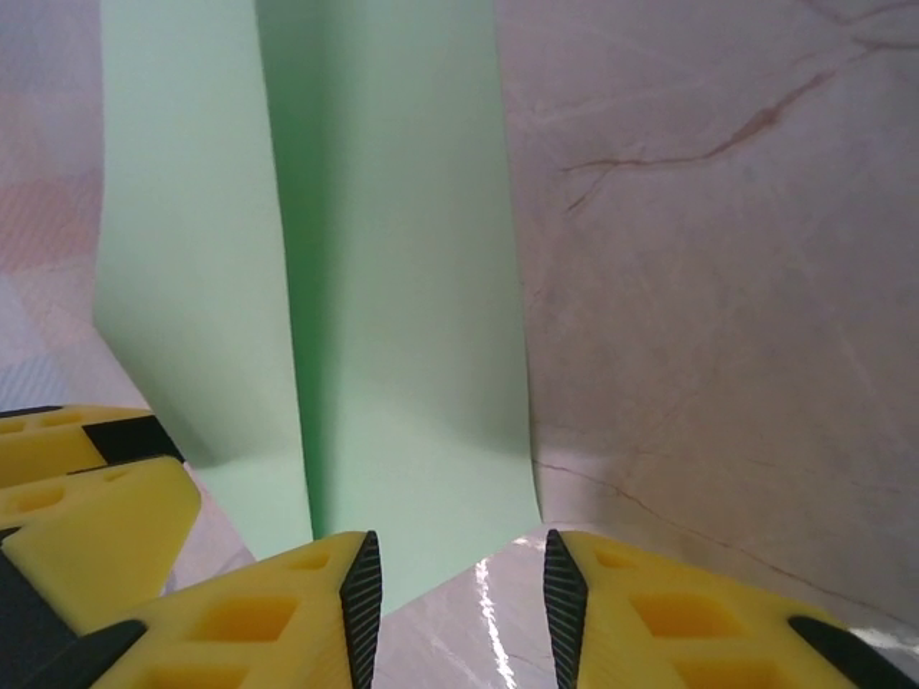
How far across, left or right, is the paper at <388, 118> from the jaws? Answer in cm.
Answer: 1.2 cm left
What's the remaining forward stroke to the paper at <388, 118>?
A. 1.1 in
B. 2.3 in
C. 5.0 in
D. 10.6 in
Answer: A
